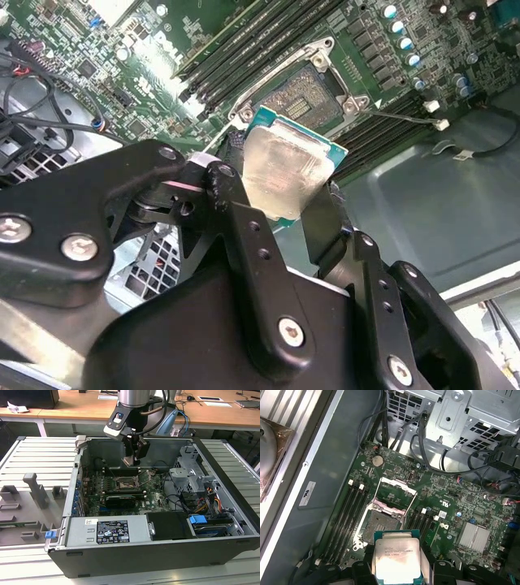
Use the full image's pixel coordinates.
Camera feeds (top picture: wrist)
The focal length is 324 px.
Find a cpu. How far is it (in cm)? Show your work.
Pixel: (285, 166)
Opposite edges: (242, 148), (317, 188)
Apparent span = √((317 − 242)² + (188 − 148)²) = 85 px
Physical span ≈ 4.0 cm
Depth = focal length × physical span ÷ apparent span = 324 × 4.0 ÷ 85 = 15.2 cm
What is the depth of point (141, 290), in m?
0.304
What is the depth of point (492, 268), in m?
0.173
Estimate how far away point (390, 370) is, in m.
0.065
